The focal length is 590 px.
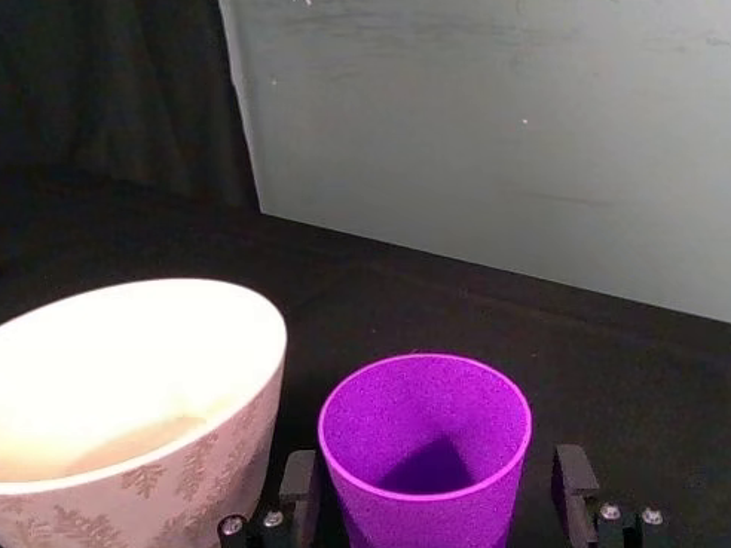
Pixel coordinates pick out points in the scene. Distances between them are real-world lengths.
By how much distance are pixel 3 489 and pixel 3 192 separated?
0.618 m

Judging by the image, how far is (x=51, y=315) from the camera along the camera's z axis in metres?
0.266

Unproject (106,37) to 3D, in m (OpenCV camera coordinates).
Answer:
(-0.355, -0.325, 0.804)

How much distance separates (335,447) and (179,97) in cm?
80.4

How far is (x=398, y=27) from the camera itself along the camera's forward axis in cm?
72.1

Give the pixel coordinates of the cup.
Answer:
(427, 489)

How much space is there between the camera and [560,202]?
0.689 meters

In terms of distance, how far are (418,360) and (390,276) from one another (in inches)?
9.10

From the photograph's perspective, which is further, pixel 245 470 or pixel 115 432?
pixel 115 432

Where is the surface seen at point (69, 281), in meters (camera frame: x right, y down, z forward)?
(-0.232, 0.005, 0.470)

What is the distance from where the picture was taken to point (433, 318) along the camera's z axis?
0.384m

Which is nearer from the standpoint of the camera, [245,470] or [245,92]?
[245,470]

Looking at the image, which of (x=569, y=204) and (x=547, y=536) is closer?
(x=547, y=536)

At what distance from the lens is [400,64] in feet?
2.431

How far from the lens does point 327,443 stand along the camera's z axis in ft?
0.533

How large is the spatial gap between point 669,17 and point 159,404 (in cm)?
56.4

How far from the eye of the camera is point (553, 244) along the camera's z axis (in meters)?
0.717

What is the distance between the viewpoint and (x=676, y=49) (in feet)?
1.805
